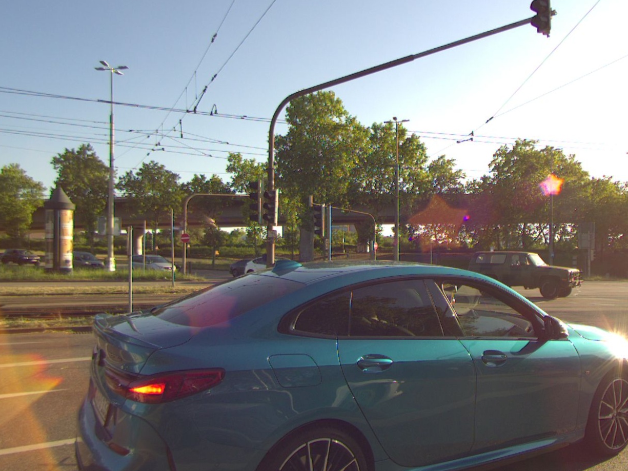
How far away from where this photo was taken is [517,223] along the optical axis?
66.4 meters

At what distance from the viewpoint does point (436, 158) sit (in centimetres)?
7829

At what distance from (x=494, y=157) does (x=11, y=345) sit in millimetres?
73933

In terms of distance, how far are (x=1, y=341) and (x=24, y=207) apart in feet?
266

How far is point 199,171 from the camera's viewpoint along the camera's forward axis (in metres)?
60.3

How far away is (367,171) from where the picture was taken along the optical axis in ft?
182

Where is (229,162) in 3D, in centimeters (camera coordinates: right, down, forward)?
(-888, -744, 5523)

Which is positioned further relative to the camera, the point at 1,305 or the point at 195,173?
the point at 195,173

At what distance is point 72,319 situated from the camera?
35.3ft

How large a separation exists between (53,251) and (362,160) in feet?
104

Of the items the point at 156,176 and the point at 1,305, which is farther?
the point at 156,176

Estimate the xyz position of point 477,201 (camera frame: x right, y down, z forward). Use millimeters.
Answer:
(23784, -4699, 72098)

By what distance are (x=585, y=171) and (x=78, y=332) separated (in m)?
82.2

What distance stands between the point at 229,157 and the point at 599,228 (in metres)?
47.9

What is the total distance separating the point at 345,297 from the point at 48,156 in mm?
75074

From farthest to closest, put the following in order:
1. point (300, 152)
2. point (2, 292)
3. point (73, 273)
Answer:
point (300, 152) > point (73, 273) > point (2, 292)

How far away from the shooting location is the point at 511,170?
67605 millimetres

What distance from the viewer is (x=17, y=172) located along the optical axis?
7890cm

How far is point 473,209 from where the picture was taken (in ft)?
239

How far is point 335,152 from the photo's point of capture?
4917 centimetres

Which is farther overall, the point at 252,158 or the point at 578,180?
the point at 578,180

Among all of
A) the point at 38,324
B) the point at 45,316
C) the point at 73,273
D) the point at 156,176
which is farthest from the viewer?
the point at 156,176

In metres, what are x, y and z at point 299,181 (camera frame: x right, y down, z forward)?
(-1.32, -5.03, 49.65)
